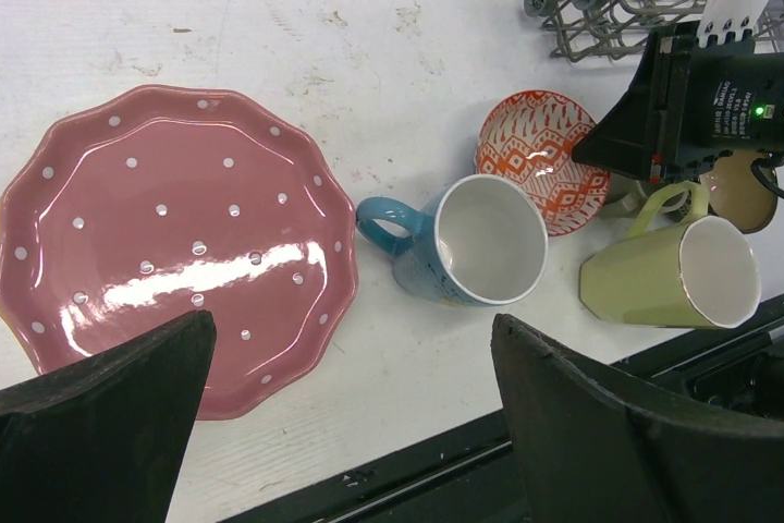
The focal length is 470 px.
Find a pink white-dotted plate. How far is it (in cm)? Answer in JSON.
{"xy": [170, 234], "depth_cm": 27.9}
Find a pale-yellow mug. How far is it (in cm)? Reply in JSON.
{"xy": [671, 278], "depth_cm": 33.7}
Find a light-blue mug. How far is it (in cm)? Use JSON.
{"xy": [475, 240], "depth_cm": 35.1}
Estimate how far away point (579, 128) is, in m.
0.387
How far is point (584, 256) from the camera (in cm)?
44.4
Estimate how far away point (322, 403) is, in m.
0.344
